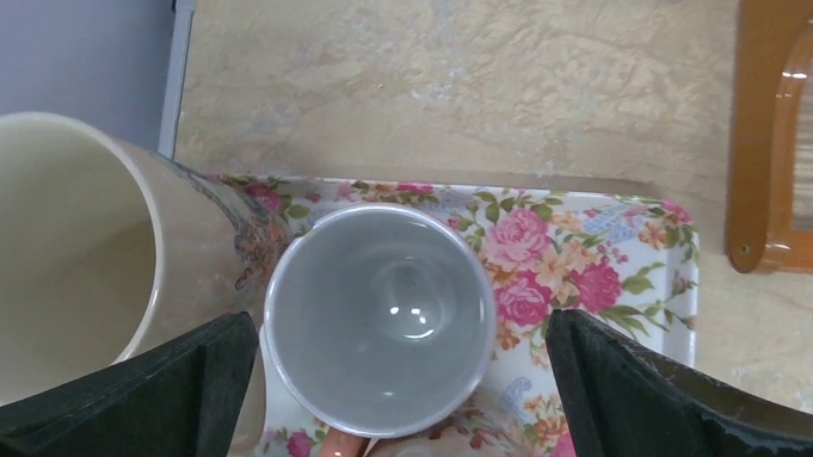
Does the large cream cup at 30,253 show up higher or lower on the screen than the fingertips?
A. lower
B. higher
B

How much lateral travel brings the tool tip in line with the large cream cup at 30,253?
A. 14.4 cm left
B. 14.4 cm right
A

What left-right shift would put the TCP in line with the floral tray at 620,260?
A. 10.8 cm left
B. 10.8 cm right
B

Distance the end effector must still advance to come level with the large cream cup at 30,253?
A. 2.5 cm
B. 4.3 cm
B

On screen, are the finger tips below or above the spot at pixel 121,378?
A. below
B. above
B

